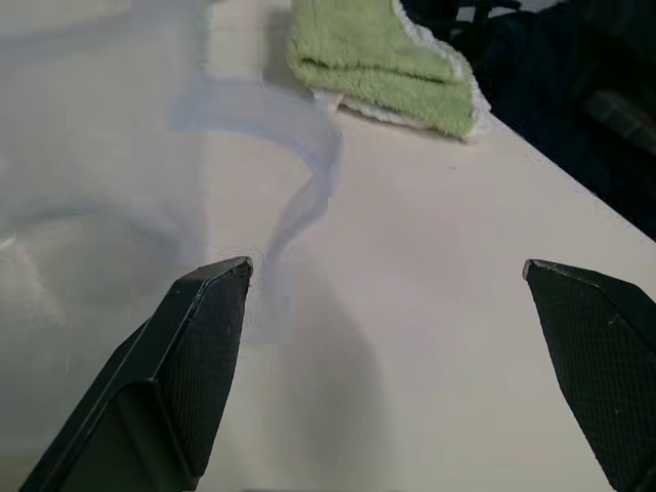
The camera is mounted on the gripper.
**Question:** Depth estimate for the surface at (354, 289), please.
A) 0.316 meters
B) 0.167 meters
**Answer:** B

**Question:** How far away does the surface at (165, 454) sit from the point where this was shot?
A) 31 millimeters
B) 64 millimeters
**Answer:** B

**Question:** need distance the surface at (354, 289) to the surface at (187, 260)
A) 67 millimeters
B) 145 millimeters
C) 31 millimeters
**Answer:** A

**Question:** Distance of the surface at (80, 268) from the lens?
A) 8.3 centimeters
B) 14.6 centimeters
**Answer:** B

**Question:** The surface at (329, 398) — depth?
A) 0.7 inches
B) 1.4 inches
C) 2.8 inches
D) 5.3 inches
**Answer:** D

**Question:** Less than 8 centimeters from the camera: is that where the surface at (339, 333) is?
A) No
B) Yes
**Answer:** A

